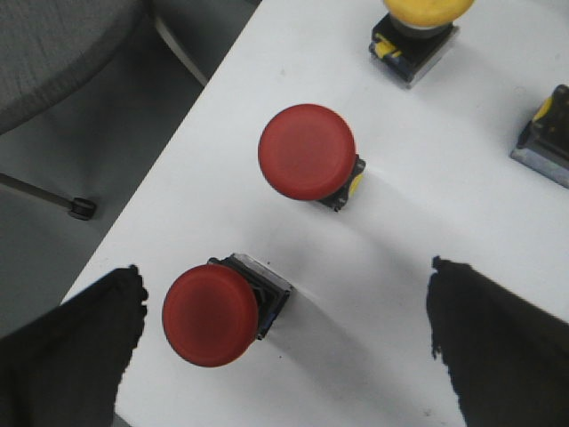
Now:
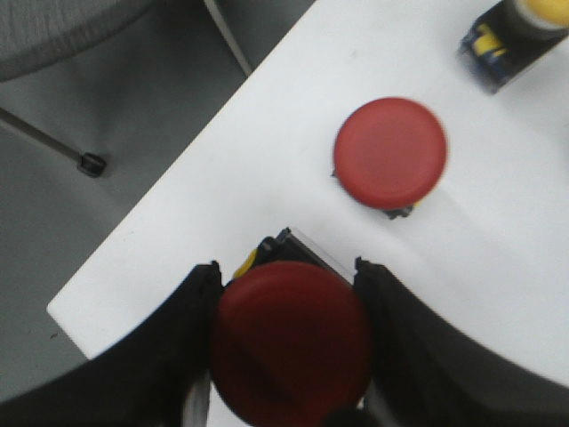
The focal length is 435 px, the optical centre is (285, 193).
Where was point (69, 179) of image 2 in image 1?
[62, 227]
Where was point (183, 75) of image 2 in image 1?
[159, 111]
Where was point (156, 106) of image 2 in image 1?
[137, 144]
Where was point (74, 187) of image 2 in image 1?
[68, 235]
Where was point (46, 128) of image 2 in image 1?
[34, 182]
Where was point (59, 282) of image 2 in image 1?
hidden
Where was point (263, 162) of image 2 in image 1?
[218, 178]
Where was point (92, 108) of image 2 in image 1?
[75, 155]
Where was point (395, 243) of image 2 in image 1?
[344, 232]
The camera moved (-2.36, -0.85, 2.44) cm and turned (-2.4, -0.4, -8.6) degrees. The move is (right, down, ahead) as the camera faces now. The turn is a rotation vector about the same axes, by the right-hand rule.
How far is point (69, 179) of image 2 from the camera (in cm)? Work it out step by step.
Match in image 1: (62, 227)
Lens distortion: small
Without the rotation = (62, 227) rotated by (2.4, 0.4, 8.6) degrees = (65, 175)
Parallax in x = 65 − 69 = -4 px, too small to triangulate
Depth ≈ 107.9 cm
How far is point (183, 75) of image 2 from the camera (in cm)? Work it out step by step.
Match in image 1: (159, 111)
Lens distortion: small
Without the rotation = (159, 111) rotated by (2.4, 0.4, 8.6) degrees = (176, 74)
Parallax in x = 176 − 183 = -7 px, too small to triangulate
Depth ≈ 106.1 cm
